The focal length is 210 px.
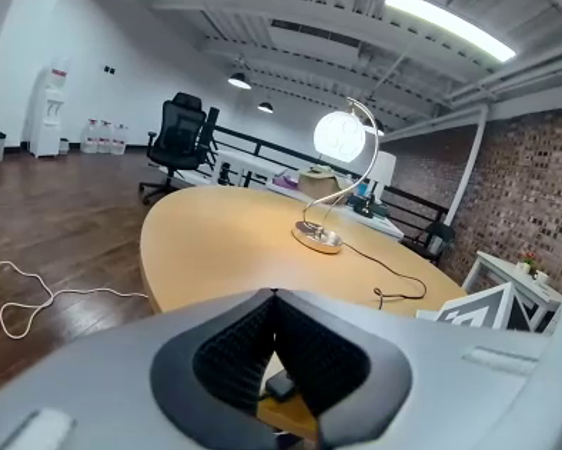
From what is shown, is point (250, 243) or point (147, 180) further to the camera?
point (147, 180)

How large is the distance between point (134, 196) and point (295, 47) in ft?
10.621

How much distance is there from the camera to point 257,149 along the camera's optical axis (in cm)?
281.9

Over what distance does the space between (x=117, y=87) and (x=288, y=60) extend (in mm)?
3340

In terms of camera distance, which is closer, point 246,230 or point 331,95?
point 246,230

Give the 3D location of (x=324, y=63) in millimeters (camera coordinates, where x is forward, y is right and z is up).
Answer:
(3539, 926, 3208)

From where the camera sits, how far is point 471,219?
2254 millimetres

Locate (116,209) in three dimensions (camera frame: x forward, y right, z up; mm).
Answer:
(1660, -1487, 89)

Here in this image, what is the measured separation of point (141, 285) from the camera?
112.4cm

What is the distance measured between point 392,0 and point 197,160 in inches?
93.50

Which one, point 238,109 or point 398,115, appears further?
point 238,109

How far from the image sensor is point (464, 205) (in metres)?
2.418

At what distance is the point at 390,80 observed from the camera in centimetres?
299.5

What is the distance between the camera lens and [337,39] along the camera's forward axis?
2261 mm

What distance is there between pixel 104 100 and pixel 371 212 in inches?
157.89

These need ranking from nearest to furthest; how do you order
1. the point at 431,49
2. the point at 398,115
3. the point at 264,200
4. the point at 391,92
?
1. the point at 264,200
2. the point at 431,49
3. the point at 391,92
4. the point at 398,115

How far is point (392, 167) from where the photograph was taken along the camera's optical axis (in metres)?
1.112

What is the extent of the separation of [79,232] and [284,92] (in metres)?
4.844

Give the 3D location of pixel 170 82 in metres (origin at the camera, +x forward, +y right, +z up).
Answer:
(3.494, -2.307, 2.879)

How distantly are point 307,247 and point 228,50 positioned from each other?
5.125 m

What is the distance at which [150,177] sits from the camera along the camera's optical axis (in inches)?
104.38

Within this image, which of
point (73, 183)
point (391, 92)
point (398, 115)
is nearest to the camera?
point (73, 183)

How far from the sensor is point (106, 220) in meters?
1.454
